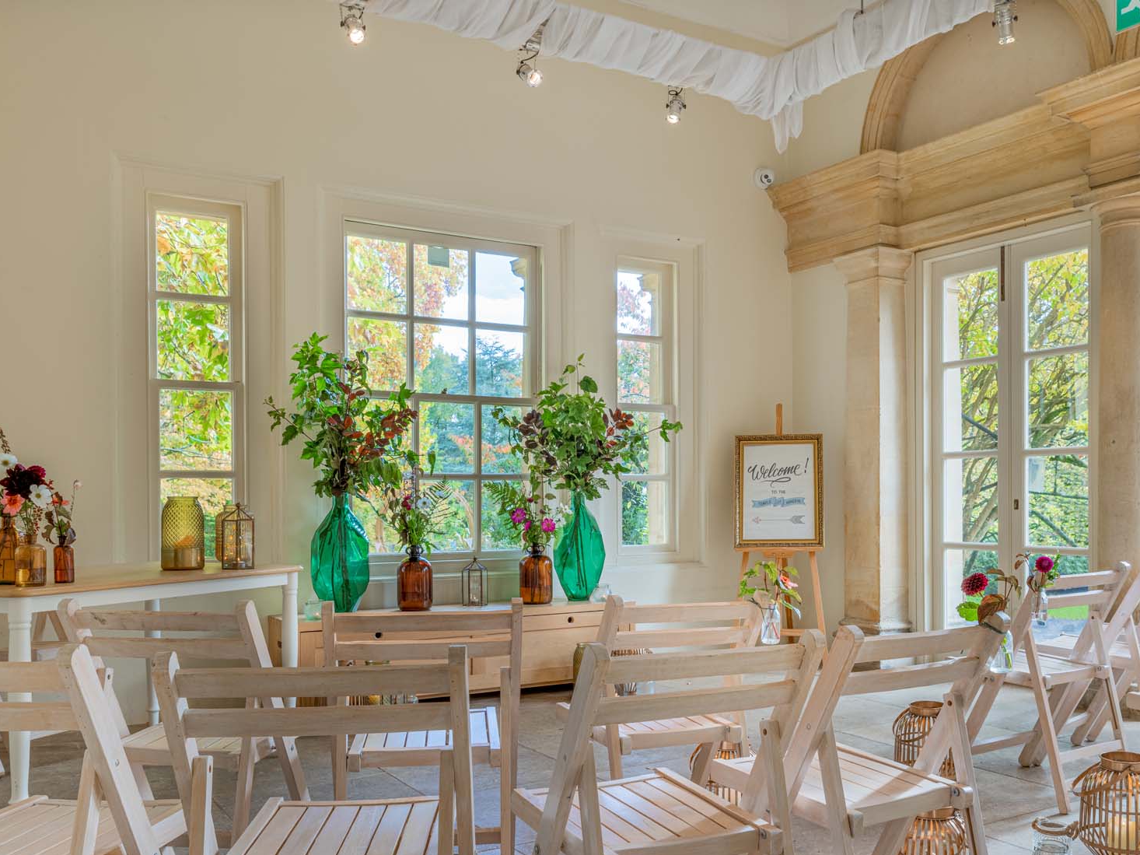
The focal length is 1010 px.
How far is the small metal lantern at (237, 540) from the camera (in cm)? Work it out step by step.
Edges: (235, 503), (235, 570)
Real size ≈ 30.3 cm
Size in the image = 570 - 503 = 67 px
Depth = focal length · real size / size in the image = 1010 · 30.3 / 67 = 456.8 cm
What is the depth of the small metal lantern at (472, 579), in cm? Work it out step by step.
Edges: (474, 558), (474, 606)
Real size ≈ 28.4 cm
Size in the image = 606 - 558 = 48 px
Depth = focal length · real size / size in the image = 1010 · 28.4 / 48 = 597.6 cm
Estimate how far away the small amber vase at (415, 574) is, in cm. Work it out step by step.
Edges: (415, 544), (414, 611)
Real size ≈ 36.2 cm
Size in the image = √((415 - 414)² + (611 - 544)²) = 67 px
Depth = focal length · real size / size in the image = 1010 · 36.2 / 67 = 545.7 cm
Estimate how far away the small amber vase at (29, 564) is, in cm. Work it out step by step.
Edges: (31, 534), (31, 586)
Real size ≈ 18.8 cm
Size in the image = 586 - 534 = 52 px
Depth = focal length · real size / size in the image = 1010 · 18.8 / 52 = 365.2 cm
